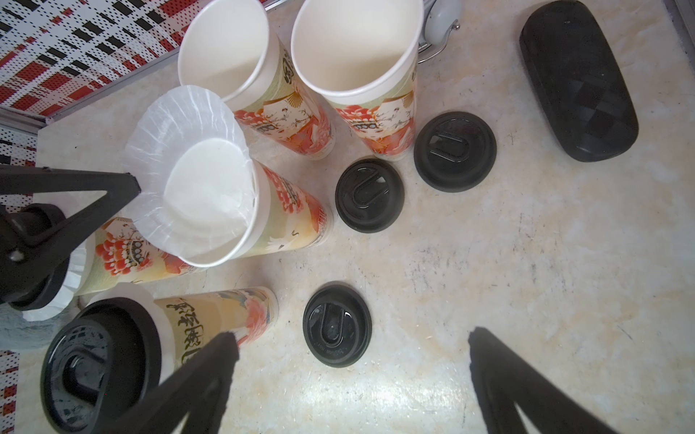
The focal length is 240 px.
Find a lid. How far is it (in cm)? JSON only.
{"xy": [454, 152], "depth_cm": 27.6}
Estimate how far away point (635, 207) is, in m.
0.236
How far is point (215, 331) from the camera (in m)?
0.230
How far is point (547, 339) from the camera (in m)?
0.244
